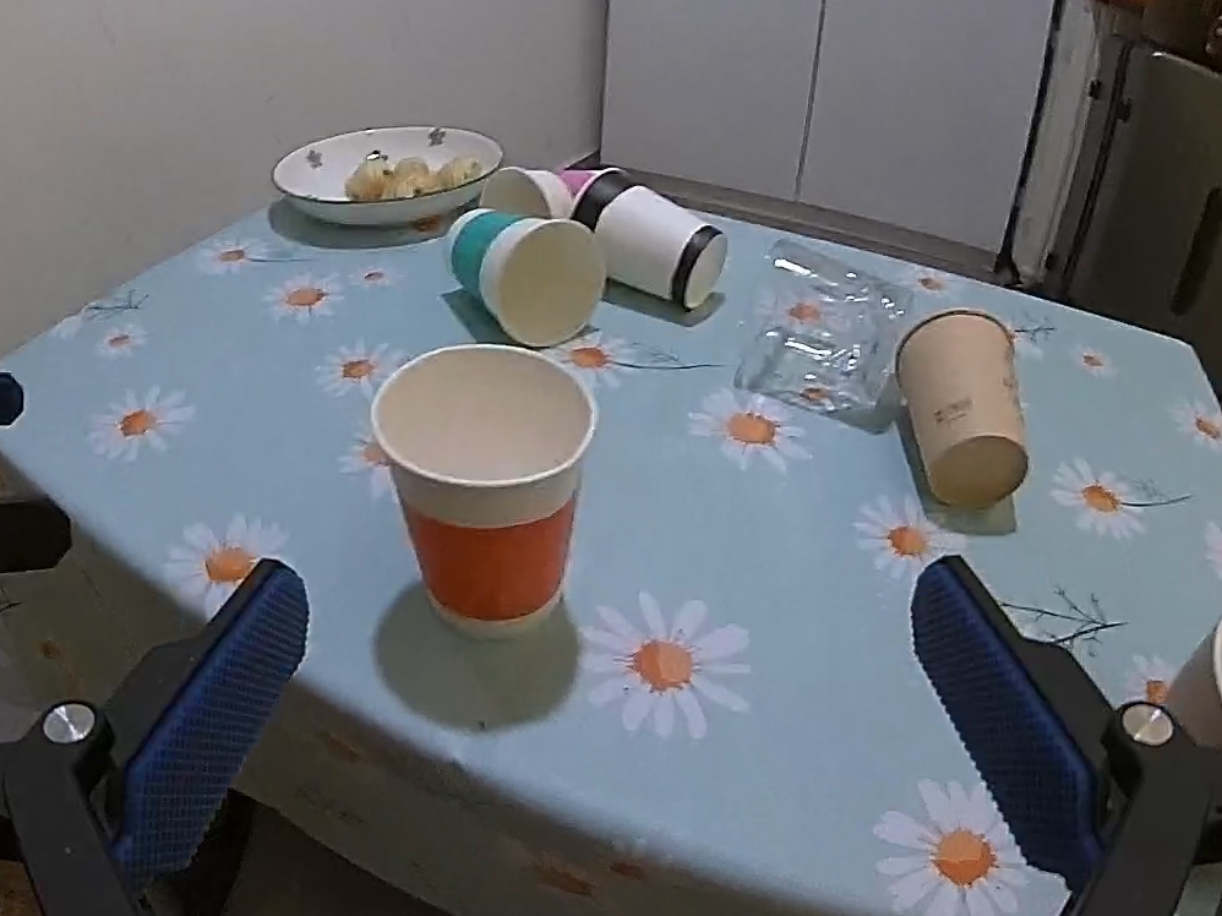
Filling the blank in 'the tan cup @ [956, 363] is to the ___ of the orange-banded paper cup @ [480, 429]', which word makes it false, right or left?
left
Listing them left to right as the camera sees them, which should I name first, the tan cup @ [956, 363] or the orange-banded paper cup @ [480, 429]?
the orange-banded paper cup
